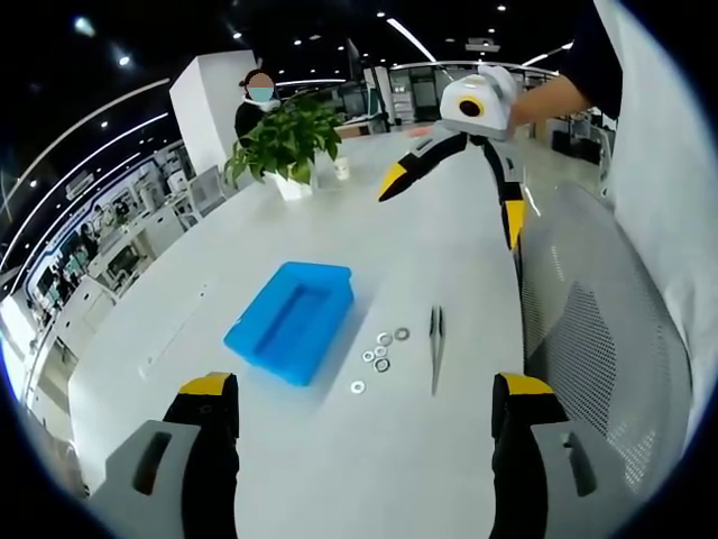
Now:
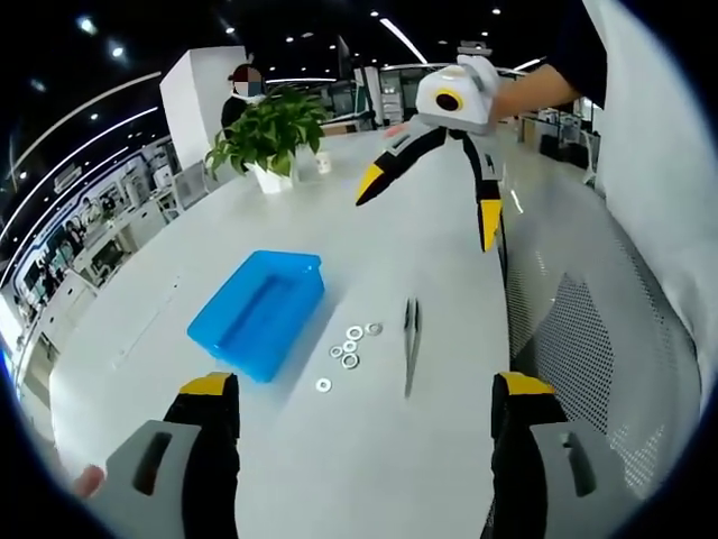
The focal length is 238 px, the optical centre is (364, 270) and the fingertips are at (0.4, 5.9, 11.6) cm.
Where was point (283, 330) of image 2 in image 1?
[318, 338]
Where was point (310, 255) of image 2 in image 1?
[340, 267]
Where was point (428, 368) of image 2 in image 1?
[452, 370]
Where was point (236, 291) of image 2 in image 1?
[268, 301]
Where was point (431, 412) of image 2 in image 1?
[454, 411]
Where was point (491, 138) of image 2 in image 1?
[511, 143]
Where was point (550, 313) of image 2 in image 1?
[560, 320]
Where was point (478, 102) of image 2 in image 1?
[498, 109]
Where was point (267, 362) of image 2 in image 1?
[303, 367]
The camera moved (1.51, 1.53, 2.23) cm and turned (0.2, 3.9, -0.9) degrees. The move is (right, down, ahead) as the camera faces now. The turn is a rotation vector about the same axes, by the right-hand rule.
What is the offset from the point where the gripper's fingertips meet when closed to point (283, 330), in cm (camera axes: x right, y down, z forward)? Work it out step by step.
Match in image 1: (318, 338)
Lens distortion: too large to triangulate
Depth ≈ 24.4 cm
Right of the camera ≈ -8.8 cm
Down from the camera ≈ 6.6 cm
From the fingertips = (right, down, depth) − fingertips = (-8.8, 6.6, 24.4) − (0.4, 5.9, 11.6) = (-9.2, 0.7, 12.8) cm
Would closing now pinch that exact spot? no
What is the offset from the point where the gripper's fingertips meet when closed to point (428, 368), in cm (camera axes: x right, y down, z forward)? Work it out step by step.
Match in image 1: (452, 370)
Lens distortion: too large to triangulate
Depth ≈ 21.8 cm
Right of the camera ≈ 6.4 cm
Down from the camera ≈ 9.8 cm
From the fingertips = (right, down, depth) − fingertips = (6.4, 9.8, 21.8) − (0.4, 5.9, 11.6) = (6.0, 3.9, 10.2) cm
Would closing now pinch that exact spot? no
